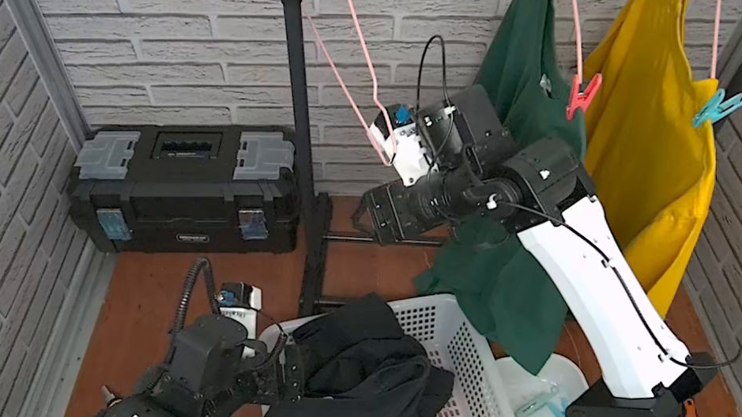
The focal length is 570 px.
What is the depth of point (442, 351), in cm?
98.5
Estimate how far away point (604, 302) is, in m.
0.496
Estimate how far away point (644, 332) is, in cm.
49.6
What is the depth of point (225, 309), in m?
0.664
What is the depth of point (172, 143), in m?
1.075
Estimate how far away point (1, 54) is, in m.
0.892
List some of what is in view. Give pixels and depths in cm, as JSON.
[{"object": "red clothespin green shirt", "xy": [582, 100], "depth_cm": 57.2}, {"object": "black t-shirt", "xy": [357, 366], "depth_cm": 88.5}, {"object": "white perforated laundry basket", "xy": [473, 415], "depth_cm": 90.3}, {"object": "black toolbox", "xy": [190, 189], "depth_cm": 100.7}, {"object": "pink hanger of yellow shirt", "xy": [713, 44], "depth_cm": 60.7}]
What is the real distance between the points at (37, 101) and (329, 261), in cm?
59.0
